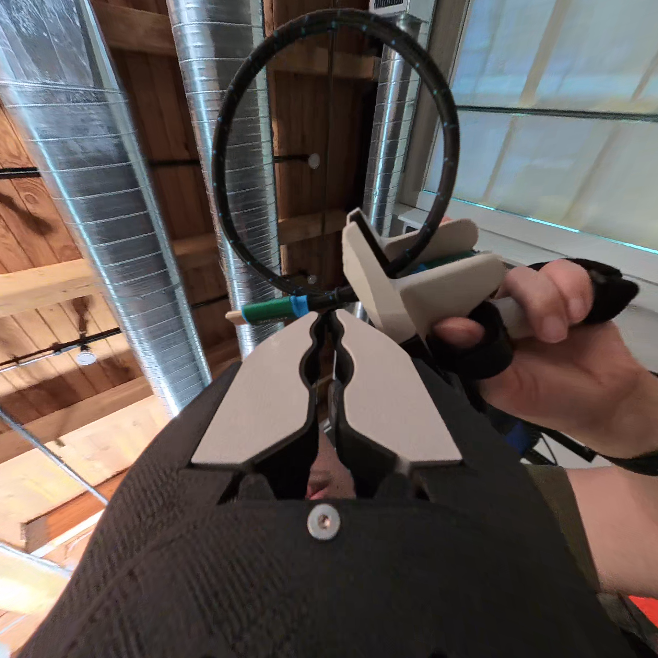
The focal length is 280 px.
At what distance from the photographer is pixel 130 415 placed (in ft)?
9.379

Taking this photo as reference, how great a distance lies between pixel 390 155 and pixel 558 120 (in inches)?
47.94

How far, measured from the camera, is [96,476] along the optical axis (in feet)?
10.056

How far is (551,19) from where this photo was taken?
1.893 metres

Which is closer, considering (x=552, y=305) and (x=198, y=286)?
(x=552, y=305)

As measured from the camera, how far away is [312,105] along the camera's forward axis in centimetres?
243.5

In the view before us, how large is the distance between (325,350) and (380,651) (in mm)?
4598

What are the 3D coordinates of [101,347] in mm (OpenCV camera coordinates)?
(-1961, 163, 2385)

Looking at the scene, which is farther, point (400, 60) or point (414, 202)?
point (414, 202)

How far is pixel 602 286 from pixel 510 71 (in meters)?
3.099

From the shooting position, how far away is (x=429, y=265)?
0.142 m

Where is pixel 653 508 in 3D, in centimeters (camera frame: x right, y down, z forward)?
(26.9, 15.0, 22.9)

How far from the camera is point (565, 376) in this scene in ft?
0.478

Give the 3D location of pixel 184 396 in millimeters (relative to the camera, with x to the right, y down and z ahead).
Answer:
(-1264, 594, 2416)

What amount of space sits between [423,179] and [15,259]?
3394 millimetres

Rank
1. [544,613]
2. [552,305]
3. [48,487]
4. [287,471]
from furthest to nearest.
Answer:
[48,487]
[552,305]
[287,471]
[544,613]

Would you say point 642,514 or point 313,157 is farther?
point 313,157

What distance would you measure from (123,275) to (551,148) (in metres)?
3.163

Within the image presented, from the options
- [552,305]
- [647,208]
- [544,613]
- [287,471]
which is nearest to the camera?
[544,613]

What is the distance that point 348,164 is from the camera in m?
2.947

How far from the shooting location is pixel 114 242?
1.534 metres

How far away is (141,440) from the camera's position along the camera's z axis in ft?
10.370

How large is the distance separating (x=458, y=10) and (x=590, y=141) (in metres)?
1.462
